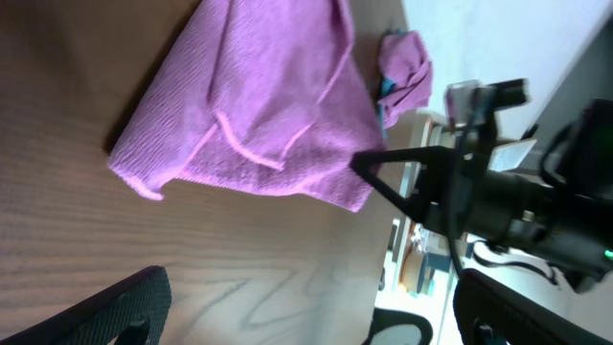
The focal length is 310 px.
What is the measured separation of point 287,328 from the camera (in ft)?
1.400

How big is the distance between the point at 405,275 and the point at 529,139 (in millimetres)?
793

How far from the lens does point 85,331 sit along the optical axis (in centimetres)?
6.2

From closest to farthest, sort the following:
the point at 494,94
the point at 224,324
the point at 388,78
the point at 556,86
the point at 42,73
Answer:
the point at 42,73 < the point at 494,94 < the point at 224,324 < the point at 388,78 < the point at 556,86

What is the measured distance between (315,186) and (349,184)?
0.032m

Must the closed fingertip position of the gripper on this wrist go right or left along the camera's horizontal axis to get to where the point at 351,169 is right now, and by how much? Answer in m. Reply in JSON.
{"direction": "right", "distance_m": 0.041}

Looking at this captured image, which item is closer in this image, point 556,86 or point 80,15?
point 80,15

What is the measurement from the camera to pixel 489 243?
9.62 inches

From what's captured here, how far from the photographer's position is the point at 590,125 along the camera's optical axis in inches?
8.20

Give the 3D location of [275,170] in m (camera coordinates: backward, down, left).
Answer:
(-0.259, -0.002, 0.028)

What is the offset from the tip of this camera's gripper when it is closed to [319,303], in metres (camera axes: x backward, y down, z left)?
(-0.422, 0.183, -0.019)

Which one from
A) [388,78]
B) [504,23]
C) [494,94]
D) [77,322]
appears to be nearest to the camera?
[77,322]

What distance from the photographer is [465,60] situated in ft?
2.802

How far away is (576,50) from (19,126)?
98.7 cm

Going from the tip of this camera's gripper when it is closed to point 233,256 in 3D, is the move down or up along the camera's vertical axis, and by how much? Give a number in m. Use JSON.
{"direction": "down", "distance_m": 0.044}

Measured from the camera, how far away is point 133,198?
19.1cm

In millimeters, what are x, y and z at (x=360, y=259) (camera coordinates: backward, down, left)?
(-706, 195, -118)

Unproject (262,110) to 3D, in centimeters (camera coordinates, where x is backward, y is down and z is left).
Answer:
(-25.2, -5.0, 3.7)

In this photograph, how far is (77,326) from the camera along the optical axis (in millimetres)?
60

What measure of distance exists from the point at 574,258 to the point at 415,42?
428 mm

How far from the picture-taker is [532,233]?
223mm

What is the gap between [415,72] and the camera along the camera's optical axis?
22.08 inches

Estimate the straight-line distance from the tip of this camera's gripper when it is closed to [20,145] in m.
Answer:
0.142

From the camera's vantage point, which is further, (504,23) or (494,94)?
(504,23)

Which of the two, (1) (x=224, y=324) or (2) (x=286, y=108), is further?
(1) (x=224, y=324)

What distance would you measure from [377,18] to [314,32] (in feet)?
0.883

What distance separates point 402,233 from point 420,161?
3.255 feet
